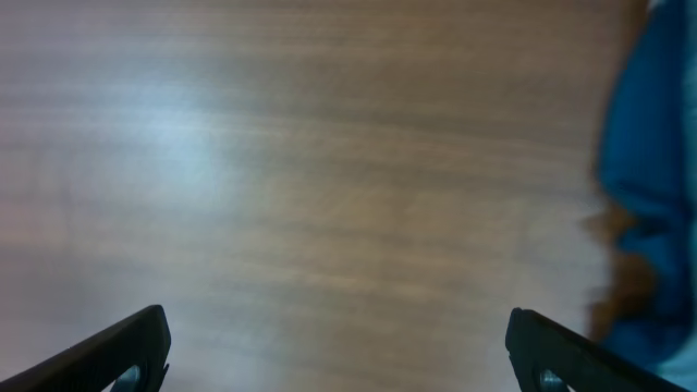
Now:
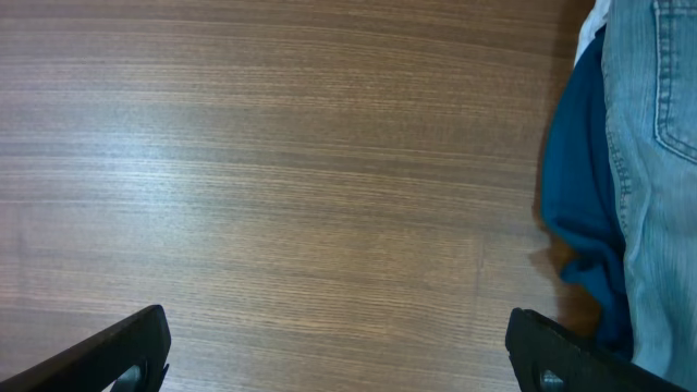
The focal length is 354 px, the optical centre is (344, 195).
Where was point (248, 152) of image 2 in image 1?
[284, 104]
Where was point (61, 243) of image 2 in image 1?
[102, 193]
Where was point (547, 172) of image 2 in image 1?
[609, 130]
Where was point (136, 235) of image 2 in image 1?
[172, 187]
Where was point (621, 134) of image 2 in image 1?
out of view
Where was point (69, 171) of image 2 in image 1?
[107, 122]
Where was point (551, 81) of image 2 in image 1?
[624, 25]
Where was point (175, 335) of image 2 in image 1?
[211, 287]
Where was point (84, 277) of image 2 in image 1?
[124, 226]
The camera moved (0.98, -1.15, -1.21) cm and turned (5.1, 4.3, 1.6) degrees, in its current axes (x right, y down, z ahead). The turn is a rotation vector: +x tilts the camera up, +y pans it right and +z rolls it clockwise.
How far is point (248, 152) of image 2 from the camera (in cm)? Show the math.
Match in image 1: (284, 104)
Lens distortion: small
With the camera's turn undone = (284, 104) rotated by (-5.1, -4.3, -1.6) degrees = (256, 138)
Parallax in y = 138 - 152 = -14 px
Pixels from centre = 138 - 195 = -57 px
Depth = (focal length * move down - pixels from centre * move ahead) / parallax = (354 * (-1.15) - (-57) * (-1.21)) / (-14) = (-407.1 - 68.97) / (-14) = -476.07 / (-14) = 34.0 cm
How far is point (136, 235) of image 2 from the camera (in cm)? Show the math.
Match in image 1: (172, 187)
Lens distortion: small
With the camera's turn undone = (172, 187) rotated by (-5.1, -4.3, -1.6) degrees = (138, 224)
Parallax in y = 224 - 235 = -11 px
Pixels from centre = 224 - 195 = 29 px
Depth = (focal length * move down - pixels from centre * move ahead) / parallax = (354 * (-1.15) - 29 * (-1.21)) / (-11) = (-407.1 - (-35.09)) / (-11) = -372.01 / (-11) = 33.8 cm
